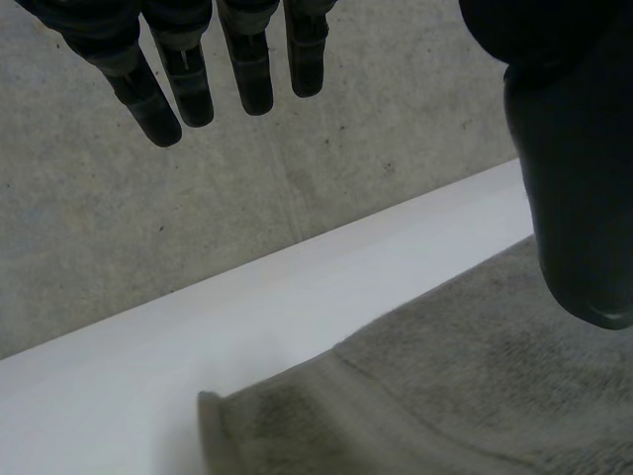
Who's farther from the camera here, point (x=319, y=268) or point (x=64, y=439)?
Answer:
point (x=319, y=268)
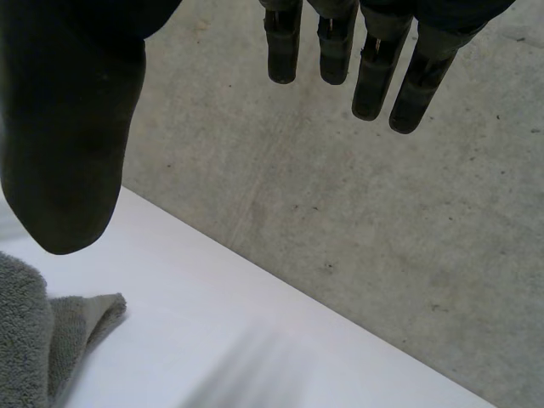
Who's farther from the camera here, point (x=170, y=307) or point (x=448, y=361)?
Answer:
point (x=448, y=361)
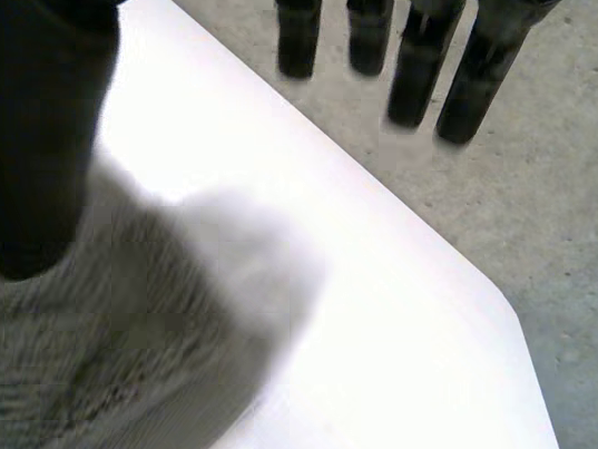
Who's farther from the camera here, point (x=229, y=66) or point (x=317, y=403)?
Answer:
point (x=229, y=66)
